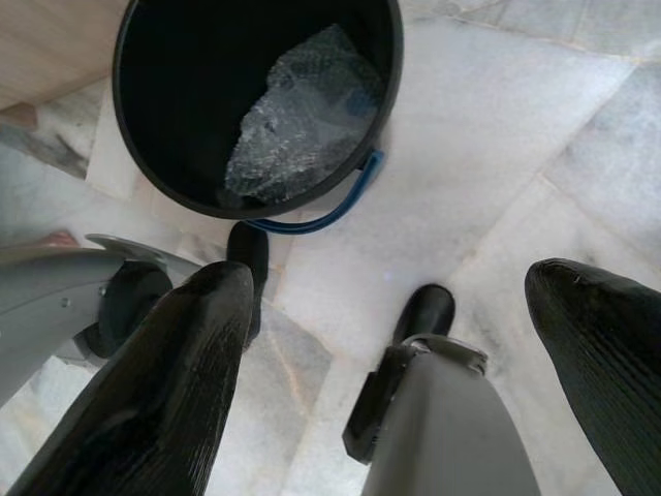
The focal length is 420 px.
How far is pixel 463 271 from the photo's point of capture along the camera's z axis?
594 mm

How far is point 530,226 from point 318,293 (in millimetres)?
317

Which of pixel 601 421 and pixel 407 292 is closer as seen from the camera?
pixel 601 421

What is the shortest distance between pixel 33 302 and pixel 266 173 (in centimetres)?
35.3

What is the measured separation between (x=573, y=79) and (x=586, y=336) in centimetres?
60.7

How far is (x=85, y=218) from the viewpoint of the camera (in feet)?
2.479

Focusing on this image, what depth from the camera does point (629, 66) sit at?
54.3 cm

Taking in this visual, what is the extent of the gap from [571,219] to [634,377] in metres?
0.571

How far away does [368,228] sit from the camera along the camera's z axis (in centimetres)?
62.3

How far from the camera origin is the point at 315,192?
0.363m

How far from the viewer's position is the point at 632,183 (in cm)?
54.3

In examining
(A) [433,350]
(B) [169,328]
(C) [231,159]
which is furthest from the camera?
(C) [231,159]

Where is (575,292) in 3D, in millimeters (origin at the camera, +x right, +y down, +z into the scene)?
(46, 9, 79)

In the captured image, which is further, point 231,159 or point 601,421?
point 231,159

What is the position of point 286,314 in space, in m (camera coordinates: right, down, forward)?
(-0.070, 0.107, 0.657)

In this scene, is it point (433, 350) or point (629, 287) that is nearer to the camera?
point (629, 287)

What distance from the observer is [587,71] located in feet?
1.820

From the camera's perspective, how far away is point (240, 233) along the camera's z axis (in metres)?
0.663

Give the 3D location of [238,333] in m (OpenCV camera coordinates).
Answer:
(-0.021, 0.019, 0.092)

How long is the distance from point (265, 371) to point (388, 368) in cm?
42.5

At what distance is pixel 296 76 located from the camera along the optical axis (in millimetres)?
585

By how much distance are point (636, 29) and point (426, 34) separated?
266 mm

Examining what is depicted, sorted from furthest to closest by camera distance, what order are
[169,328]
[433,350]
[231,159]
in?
[231,159] → [433,350] → [169,328]
